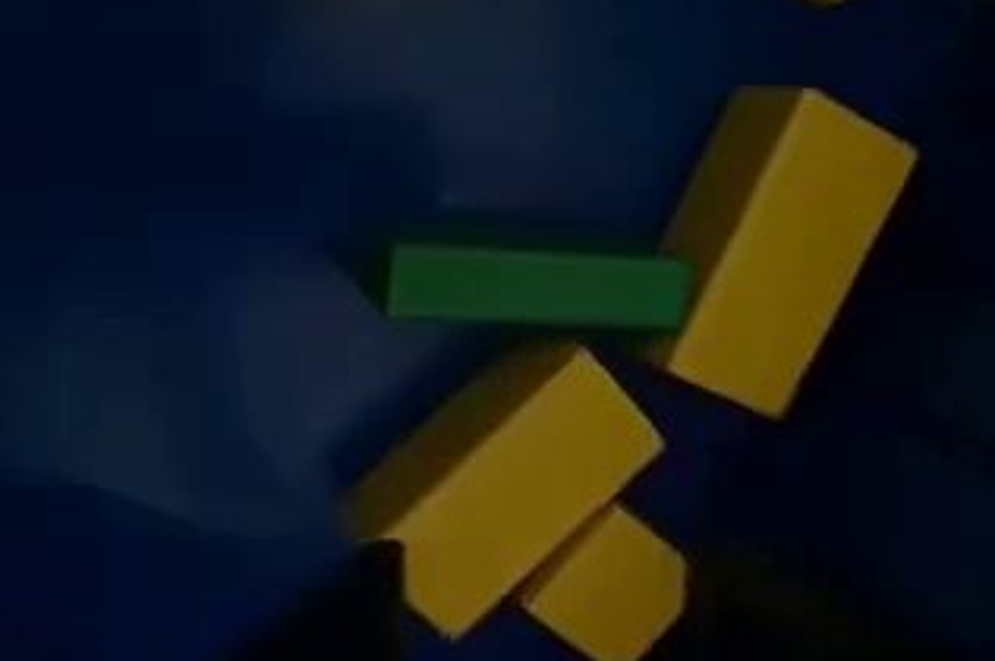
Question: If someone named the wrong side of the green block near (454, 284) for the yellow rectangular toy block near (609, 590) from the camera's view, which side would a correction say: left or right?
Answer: right

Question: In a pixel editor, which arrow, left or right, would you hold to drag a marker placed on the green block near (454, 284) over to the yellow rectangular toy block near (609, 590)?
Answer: right

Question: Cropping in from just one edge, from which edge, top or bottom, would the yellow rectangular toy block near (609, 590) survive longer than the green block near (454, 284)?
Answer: top

